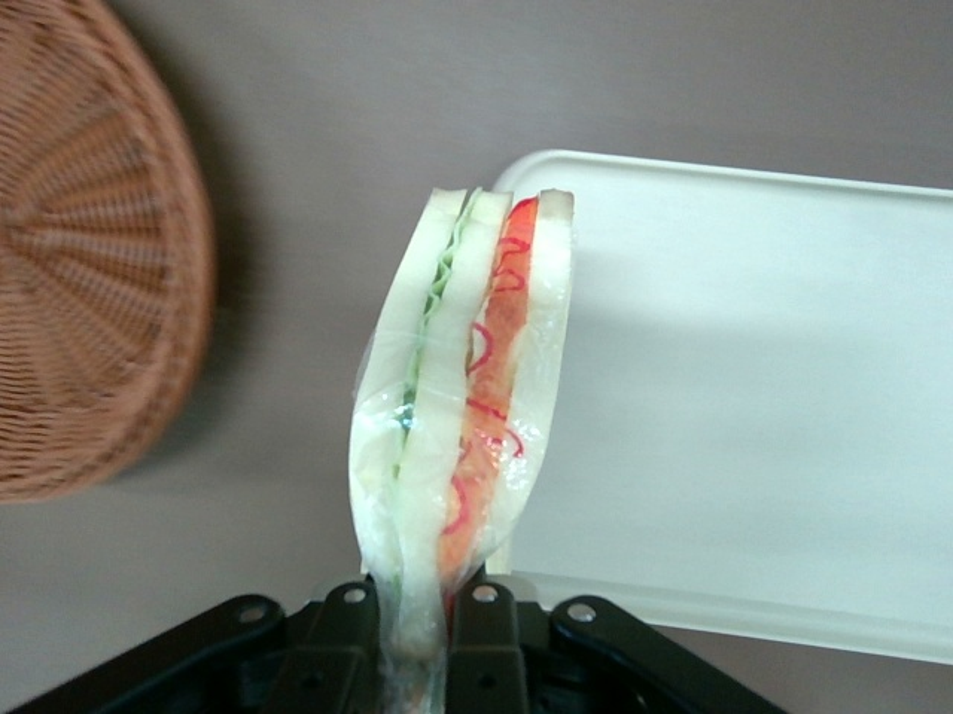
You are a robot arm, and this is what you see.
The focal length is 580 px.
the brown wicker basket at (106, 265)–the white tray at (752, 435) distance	37.1 centimeters
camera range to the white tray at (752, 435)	32.4 centimeters
